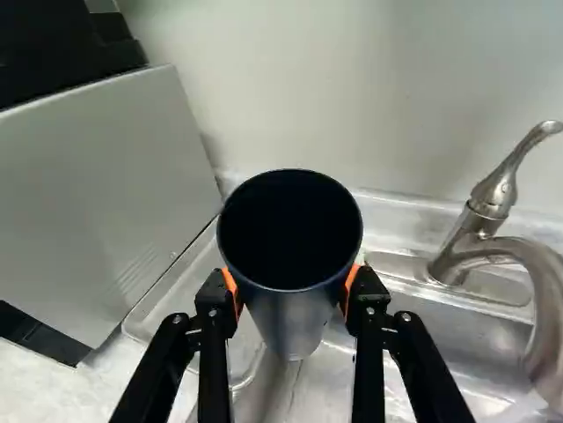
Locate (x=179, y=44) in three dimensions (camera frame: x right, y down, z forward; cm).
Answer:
(-19.8, -31.9, 37.4)

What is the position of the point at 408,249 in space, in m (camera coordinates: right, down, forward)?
(0.245, 0.060, 0.431)

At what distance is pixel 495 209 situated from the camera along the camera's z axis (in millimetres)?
258

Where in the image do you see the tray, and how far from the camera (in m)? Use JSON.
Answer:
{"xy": [189, 286], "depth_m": 0.399}

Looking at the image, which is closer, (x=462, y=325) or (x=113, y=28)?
(x=113, y=28)

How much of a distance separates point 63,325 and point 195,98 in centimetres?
43.3

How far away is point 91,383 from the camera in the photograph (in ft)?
0.95

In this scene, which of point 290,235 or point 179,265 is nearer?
point 290,235

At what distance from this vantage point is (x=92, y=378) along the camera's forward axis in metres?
0.30

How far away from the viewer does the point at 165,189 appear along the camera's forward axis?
0.36 meters

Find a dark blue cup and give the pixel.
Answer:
(293, 304)

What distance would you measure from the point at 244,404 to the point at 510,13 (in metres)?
0.62

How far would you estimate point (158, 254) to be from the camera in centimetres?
37.3

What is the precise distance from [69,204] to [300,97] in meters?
0.36

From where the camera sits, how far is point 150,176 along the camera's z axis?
0.33 m

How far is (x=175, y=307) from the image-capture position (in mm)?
368

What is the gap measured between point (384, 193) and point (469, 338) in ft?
0.99

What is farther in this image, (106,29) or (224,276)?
(106,29)

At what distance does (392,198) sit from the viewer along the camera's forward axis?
411mm
